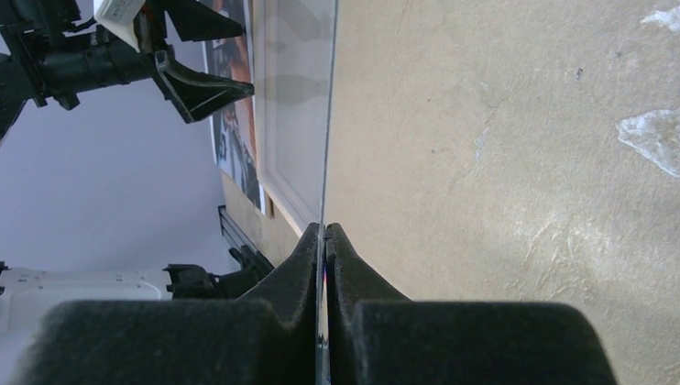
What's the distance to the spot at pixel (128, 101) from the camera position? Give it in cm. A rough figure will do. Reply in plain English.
The depth of the spot at pixel (128, 101) is 73 centimetres.
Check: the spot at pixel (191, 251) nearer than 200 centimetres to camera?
yes
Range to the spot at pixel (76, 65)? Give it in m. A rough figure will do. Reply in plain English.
In camera coordinates, the spot at pixel (76, 65) has a depth of 0.38 metres.
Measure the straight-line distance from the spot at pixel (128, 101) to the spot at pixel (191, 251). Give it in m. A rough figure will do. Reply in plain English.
The Euclidean distance from the spot at pixel (128, 101) to the spot at pixel (191, 251) measures 0.34 metres.
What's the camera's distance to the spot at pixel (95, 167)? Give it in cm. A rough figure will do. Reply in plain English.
The camera is separated from the spot at pixel (95, 167) by 73 centimetres.
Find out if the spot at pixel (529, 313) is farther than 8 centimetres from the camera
no
